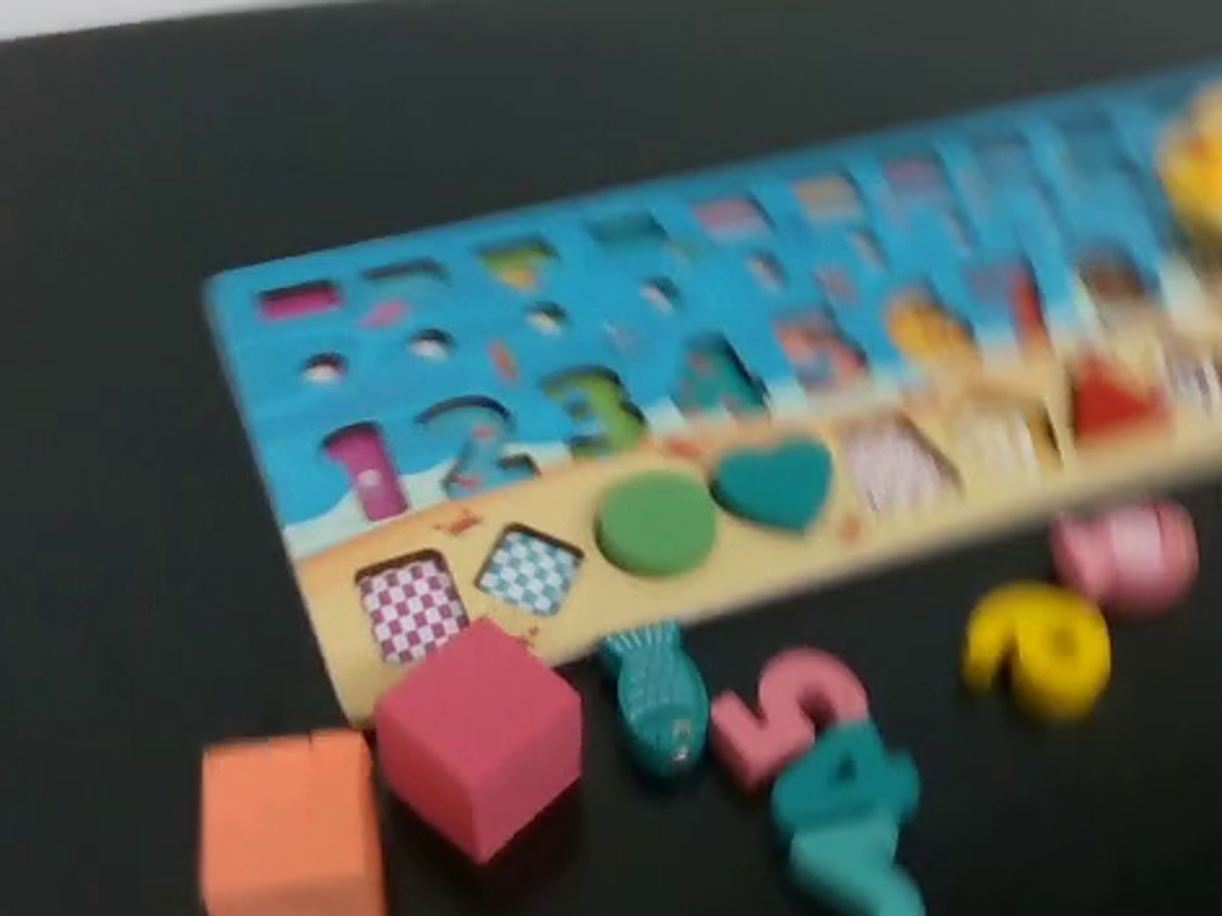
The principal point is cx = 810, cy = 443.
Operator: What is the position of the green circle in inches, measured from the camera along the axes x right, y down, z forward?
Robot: [-1.7, 0.9, 17.7]
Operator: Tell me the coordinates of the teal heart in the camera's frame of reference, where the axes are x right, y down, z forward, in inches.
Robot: [-0.4, 0.5, 18.1]
